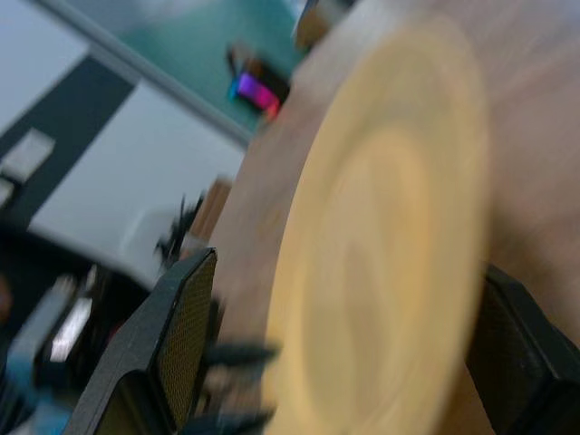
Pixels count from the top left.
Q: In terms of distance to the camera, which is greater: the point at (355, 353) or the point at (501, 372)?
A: the point at (355, 353)
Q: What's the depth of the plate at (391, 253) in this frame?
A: roughly 14.2 centimetres
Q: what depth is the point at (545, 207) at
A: roughly 15.0 centimetres
